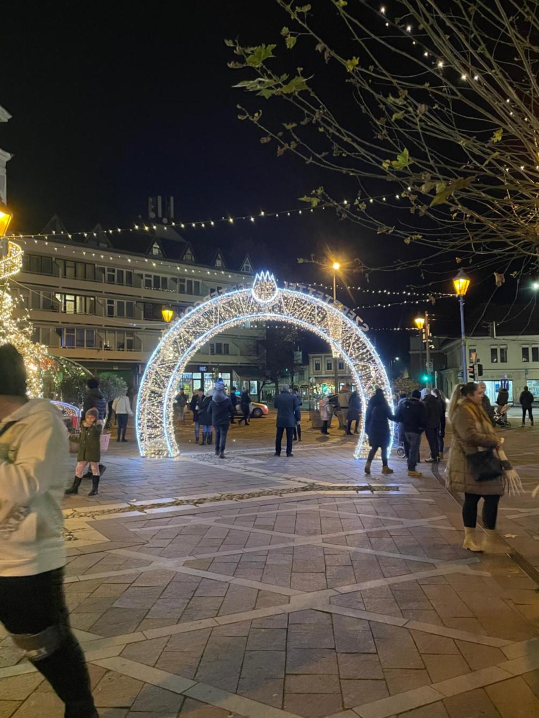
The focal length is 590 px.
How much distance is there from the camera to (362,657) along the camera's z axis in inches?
145

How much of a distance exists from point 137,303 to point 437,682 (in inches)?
1762

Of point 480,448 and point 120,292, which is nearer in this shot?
point 480,448

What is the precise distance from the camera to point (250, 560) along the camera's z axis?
5.75m

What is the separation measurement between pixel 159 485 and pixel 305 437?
1017cm

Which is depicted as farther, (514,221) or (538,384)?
(538,384)

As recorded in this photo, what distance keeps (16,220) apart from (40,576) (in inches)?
1649

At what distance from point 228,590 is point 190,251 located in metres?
48.4

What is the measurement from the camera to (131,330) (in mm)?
45512

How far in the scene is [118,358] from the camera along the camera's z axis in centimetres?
4451

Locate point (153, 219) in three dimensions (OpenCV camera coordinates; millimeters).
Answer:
(-10091, -12208, 51132)

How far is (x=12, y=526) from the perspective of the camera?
2539 mm

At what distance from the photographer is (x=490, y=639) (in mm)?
3911

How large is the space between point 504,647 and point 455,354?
196 feet

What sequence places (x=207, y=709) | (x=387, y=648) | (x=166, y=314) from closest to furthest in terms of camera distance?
(x=207, y=709) → (x=387, y=648) → (x=166, y=314)

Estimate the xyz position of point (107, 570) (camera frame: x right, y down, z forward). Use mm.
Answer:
(-1510, 1971, 5517)

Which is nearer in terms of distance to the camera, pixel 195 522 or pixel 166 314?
pixel 195 522

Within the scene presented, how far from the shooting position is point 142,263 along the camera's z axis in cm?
4633

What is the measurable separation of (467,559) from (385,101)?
4.27m

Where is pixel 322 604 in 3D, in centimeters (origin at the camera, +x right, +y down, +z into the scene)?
(41, 191, 456)

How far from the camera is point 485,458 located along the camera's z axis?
18.6 feet

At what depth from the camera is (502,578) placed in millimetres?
5128

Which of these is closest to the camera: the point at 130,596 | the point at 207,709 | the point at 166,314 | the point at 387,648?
the point at 207,709
